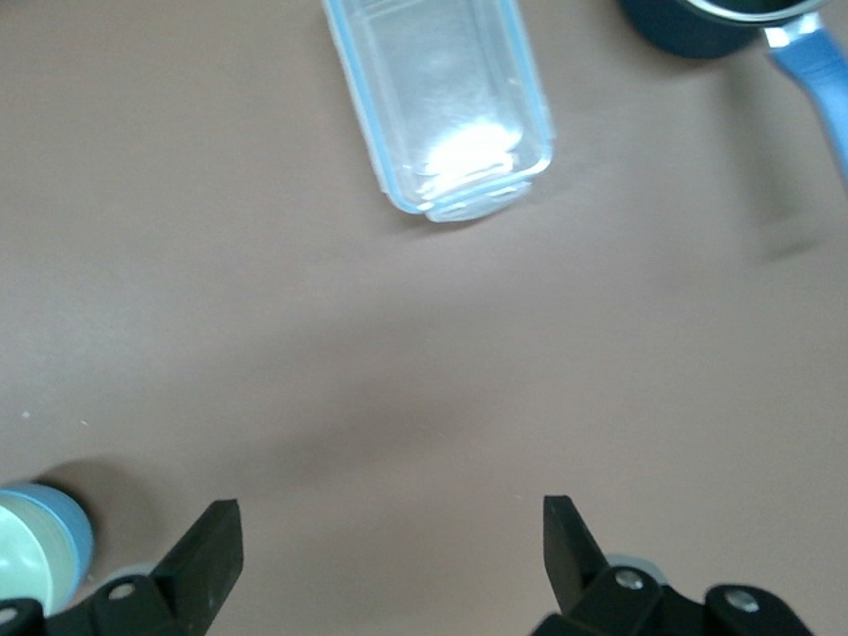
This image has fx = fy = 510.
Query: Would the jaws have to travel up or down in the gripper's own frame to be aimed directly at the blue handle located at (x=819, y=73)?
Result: up
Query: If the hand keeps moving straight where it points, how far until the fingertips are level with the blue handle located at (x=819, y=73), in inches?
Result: about 8.8 inches
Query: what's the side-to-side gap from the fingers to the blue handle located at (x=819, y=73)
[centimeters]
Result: right: 29.4 centimeters
